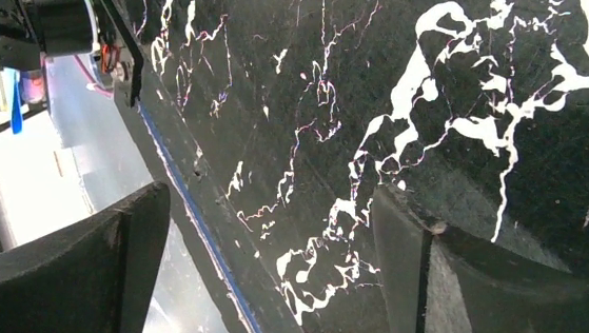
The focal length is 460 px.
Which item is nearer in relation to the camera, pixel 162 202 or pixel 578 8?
pixel 578 8

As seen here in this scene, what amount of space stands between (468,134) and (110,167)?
556 millimetres

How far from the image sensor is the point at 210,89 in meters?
0.307

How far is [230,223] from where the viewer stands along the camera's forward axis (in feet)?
1.116

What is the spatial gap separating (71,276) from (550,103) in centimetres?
13.0

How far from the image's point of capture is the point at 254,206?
300 millimetres

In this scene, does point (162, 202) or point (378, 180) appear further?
point (378, 180)

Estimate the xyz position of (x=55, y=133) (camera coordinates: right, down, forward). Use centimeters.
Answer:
(-50.8, -7.1, 96.1)

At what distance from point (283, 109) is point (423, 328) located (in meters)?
0.160

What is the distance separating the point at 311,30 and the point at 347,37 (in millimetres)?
24

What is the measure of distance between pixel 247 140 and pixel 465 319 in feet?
0.720

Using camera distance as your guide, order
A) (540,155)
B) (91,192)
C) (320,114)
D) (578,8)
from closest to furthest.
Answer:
1. (578,8)
2. (540,155)
3. (320,114)
4. (91,192)

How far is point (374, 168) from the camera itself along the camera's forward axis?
19.8cm

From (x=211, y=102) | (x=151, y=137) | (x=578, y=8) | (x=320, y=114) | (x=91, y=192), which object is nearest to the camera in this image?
(x=578, y=8)

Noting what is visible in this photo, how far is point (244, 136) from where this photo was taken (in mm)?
285

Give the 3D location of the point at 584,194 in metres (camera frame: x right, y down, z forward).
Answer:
(0.083, 0.008, 0.131)

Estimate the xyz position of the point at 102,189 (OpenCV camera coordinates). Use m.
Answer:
(-0.296, 0.034, 0.706)

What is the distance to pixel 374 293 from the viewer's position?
0.734 feet

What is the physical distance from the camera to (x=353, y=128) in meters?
0.202

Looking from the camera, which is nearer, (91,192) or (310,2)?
(310,2)

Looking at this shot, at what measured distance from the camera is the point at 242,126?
0.929 feet

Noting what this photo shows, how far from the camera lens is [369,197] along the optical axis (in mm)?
207

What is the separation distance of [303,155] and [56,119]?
83.1 cm
